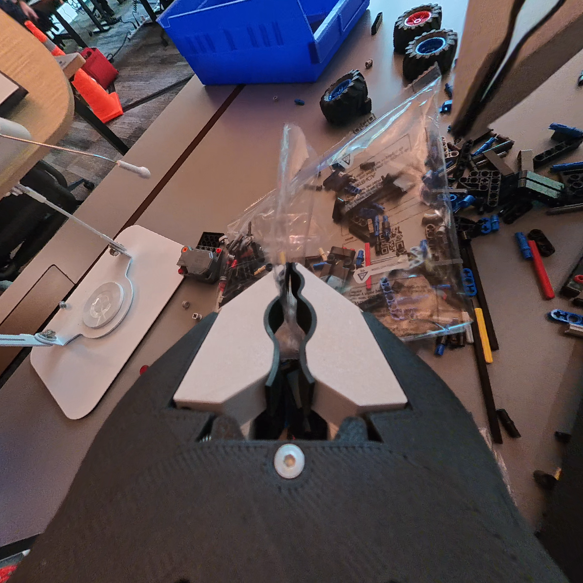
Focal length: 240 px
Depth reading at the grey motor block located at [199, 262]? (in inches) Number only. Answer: 10.5
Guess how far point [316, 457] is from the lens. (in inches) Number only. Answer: 2.0
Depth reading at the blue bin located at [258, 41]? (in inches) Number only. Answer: 13.8
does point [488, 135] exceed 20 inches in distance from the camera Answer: no
